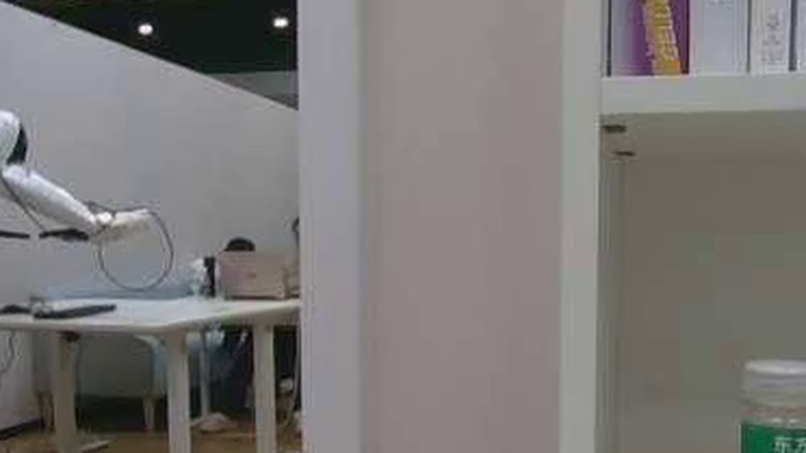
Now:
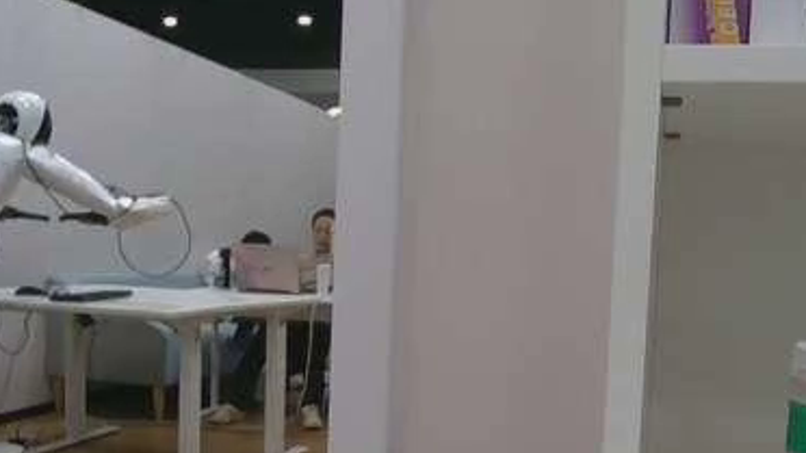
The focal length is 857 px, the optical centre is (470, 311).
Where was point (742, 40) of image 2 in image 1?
[682, 66]
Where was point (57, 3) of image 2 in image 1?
[28, 17]
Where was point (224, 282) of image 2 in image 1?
[209, 291]
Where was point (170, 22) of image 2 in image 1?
[145, 30]
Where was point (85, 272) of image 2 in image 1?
[69, 287]
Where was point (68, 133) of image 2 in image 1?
[43, 149]
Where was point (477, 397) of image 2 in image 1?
[448, 415]
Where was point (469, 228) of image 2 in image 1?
[432, 249]
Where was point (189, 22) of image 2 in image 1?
[165, 29]
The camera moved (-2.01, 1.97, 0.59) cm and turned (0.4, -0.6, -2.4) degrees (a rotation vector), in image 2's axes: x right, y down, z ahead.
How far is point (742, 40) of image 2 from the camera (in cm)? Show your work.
Same point in image 1: (682, 66)
Lens distortion: small
Corrected for the turn = (682, 66) rotated by (-0.4, 0.6, 2.4) degrees = (701, 81)
Shift in x = 701 - 742 = -41 px
Pixels from centre = 701 - 470 = 231 px
Depth = (focal length · move right - pixels from centre · move ahead) / shift = (857 · (-2.01) - 231 · 0.59) / (-41) = (-1722.57 - 136.29) / (-41) = -1858.86 / (-41) = 45.3 cm
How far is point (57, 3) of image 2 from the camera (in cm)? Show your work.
Same point in image 1: (28, 17)
Lens distortion: small
Corrected for the turn = (28, 17) rotated by (-0.4, 0.6, 2.4) degrees = (53, 7)
Shift in x = 53 - 57 = -4 px, too small to triangulate
Depth by eye ≈ 430.5 cm
